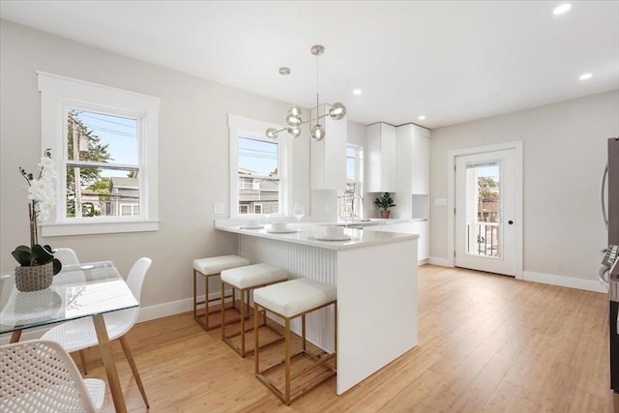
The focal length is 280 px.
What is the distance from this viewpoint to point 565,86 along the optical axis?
3.56m

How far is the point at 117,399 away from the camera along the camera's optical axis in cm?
129

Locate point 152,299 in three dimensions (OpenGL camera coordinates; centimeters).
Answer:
(-169, -100, -298)

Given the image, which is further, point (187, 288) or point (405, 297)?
point (187, 288)

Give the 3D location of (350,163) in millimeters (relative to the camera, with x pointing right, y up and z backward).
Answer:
(785, 813, -5305)

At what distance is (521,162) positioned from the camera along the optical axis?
442 cm

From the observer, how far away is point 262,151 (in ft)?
13.1

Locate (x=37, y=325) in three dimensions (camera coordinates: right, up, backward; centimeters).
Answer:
(-106, -46, -108)

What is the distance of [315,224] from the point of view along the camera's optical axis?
379 cm

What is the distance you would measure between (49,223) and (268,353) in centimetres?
222

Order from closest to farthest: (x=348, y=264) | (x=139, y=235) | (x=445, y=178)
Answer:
1. (x=348, y=264)
2. (x=139, y=235)
3. (x=445, y=178)

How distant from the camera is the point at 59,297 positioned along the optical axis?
1.38m

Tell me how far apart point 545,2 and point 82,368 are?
438 cm

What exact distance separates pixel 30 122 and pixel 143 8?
4.60 ft

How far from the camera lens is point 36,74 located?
241cm

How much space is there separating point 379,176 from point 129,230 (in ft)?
13.4

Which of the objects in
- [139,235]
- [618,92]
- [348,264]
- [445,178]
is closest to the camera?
[348,264]

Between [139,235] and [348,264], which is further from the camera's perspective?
[139,235]

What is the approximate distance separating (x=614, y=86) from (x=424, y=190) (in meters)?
2.80

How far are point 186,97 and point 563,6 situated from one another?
11.6ft

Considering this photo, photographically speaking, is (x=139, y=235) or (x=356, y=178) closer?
(x=139, y=235)

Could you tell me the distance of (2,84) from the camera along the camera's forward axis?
227cm

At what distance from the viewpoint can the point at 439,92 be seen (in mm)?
3766
